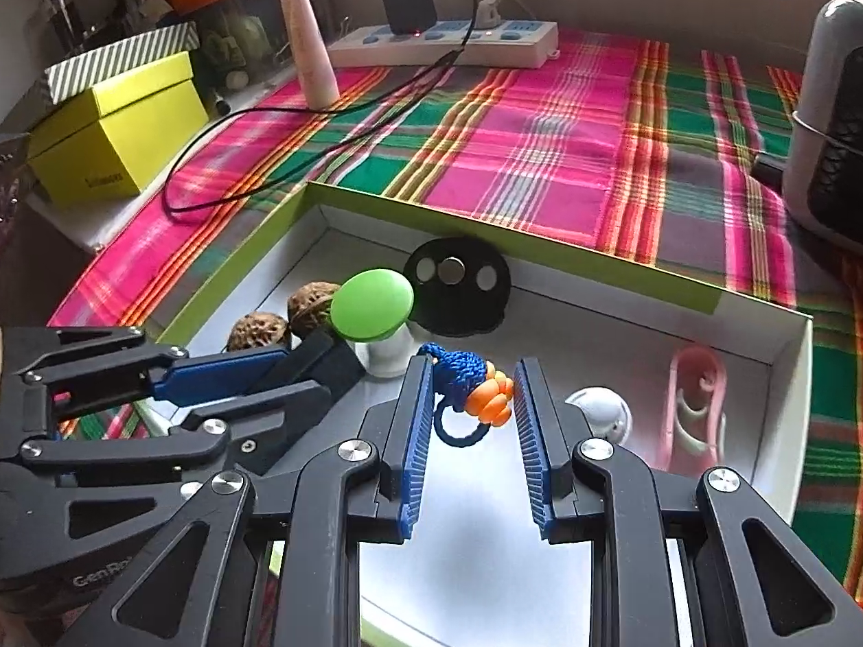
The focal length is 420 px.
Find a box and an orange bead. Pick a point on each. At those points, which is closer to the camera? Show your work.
Box: pixel (134, 117), depth ≈ 31.3 cm
Orange bead: pixel (485, 390), depth ≈ 11.5 cm
Comparison: 11.5 < 31.3
Answer: orange bead
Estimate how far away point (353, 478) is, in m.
0.07
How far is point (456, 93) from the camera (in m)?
0.33
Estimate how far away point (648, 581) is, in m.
0.04
